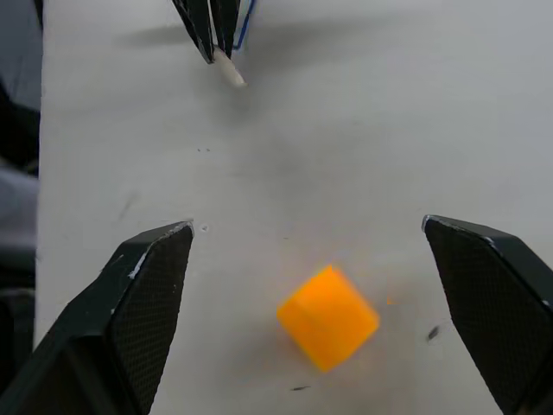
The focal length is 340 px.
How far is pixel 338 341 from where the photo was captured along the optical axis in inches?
4.46

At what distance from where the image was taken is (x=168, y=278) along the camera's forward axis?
0.081 metres

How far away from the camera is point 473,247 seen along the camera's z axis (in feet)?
0.253

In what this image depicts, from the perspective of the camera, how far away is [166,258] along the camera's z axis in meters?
0.080

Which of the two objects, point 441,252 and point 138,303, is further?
point 441,252

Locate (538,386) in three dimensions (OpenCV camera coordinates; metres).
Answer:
(0.048, 0.034, 0.062)

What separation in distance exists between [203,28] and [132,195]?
86 millimetres

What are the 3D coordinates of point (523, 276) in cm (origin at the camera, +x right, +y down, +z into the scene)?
(4.7, 1.3, 6.3)

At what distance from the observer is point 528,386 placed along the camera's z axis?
0.063 metres

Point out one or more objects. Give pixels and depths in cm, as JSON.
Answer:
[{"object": "yellow-orange block", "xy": [329, 316], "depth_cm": 11.8}]

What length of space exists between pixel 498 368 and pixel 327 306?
57 millimetres

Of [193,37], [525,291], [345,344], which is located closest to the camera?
[525,291]

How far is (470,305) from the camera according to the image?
0.079 metres

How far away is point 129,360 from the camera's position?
0.061 metres

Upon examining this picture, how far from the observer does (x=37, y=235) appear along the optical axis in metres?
0.160

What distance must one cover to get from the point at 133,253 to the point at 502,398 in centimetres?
8.3

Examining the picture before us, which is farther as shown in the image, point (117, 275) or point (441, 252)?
point (441, 252)

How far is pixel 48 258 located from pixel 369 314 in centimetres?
14.3
